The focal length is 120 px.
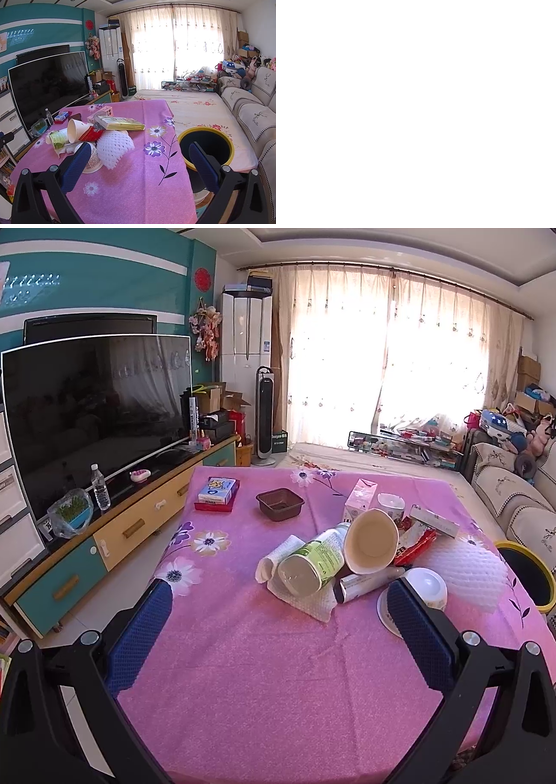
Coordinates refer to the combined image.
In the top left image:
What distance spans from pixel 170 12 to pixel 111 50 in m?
1.74

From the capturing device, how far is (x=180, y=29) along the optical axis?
2132 millimetres

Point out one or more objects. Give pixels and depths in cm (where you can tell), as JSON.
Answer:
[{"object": "yellow-rimmed black bin", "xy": [206, 145], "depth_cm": 46.1}, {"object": "foam net", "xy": [113, 147]}, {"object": "sofa", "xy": [260, 115]}, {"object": "yellow-green flat box", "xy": [121, 124], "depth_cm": 34.9}]

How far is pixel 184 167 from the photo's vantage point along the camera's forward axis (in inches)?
10.36

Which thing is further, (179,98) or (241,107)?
(179,98)

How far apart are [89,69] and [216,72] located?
9.609ft

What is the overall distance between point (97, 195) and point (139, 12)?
3.35 m

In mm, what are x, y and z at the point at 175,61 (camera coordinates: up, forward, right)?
(1225, 2592, 897)

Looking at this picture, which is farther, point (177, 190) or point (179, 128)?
point (179, 128)

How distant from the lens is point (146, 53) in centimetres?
268.2

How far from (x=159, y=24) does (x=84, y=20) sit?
1.76 metres

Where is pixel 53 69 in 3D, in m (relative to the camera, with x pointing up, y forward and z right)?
(0.630, 1.348, -1.273)

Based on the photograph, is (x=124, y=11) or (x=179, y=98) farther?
(x=124, y=11)

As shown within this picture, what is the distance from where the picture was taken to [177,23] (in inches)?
81.62

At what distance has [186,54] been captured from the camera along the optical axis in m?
2.40

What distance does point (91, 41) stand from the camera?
211.1 cm

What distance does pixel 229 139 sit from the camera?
0.35 metres

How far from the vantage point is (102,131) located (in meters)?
0.34
